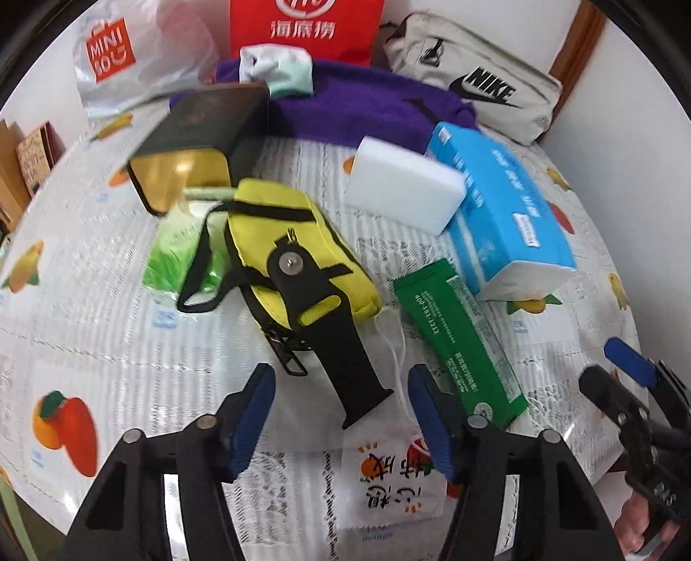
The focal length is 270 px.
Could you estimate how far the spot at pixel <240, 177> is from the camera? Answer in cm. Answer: roughly 17 centimeters
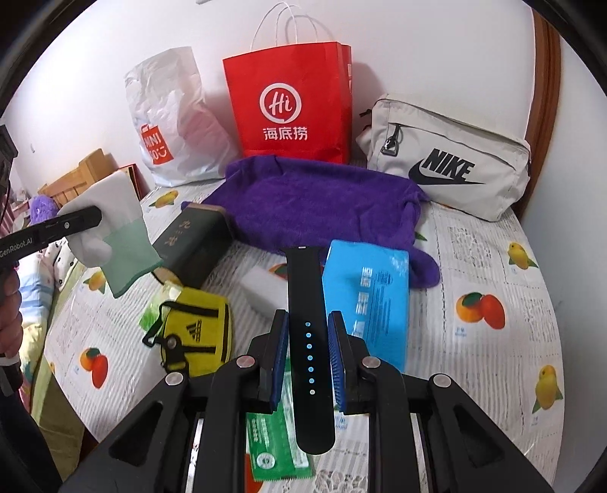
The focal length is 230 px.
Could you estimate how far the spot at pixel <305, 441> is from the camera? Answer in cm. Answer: roughly 9 centimeters
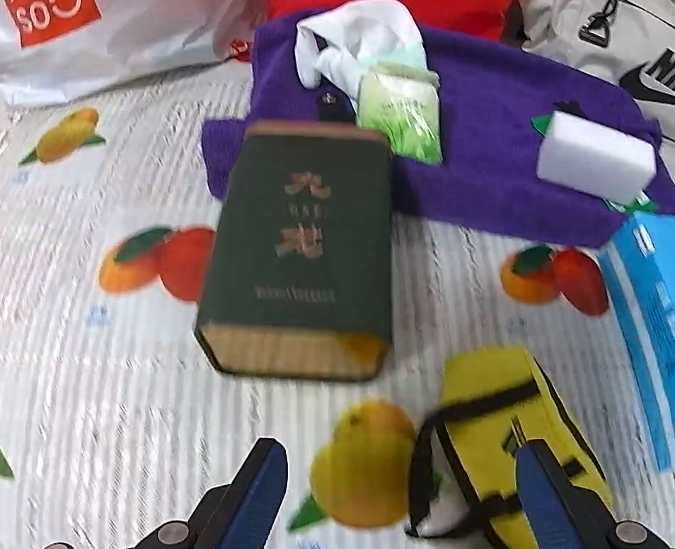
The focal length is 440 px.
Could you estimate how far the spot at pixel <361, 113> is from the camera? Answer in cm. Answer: roughly 27 centimeters
